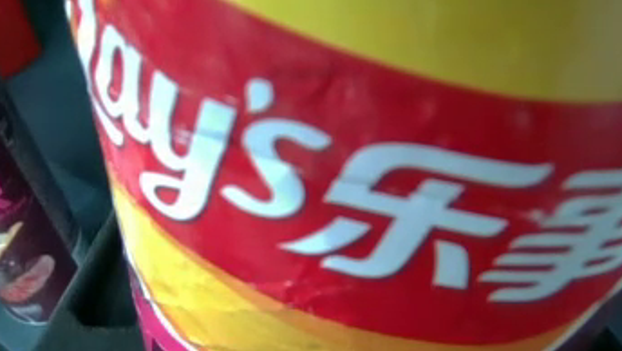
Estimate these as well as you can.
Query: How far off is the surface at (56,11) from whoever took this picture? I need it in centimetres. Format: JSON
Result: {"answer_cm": 57.8}
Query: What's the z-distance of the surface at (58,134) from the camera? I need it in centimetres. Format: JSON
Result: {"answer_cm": 49.7}
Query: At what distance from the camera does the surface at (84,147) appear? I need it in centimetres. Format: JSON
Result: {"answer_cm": 48.6}
